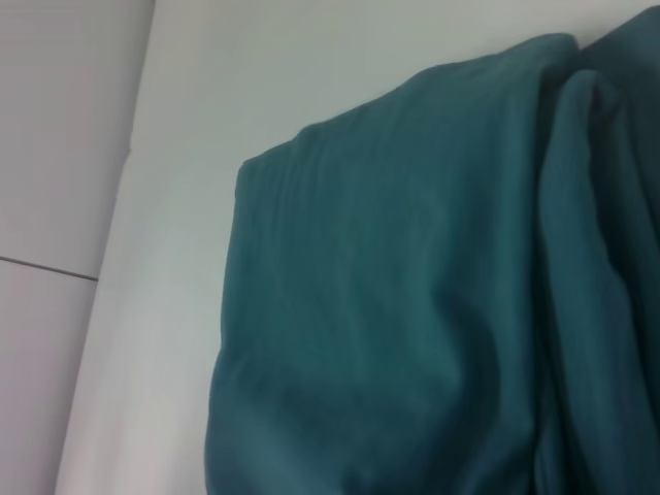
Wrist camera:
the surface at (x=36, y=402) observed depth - 28.2 inches.
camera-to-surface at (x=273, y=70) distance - 18.9 inches.
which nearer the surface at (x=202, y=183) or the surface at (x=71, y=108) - The surface at (x=202, y=183).
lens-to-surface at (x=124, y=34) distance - 32.6 inches.
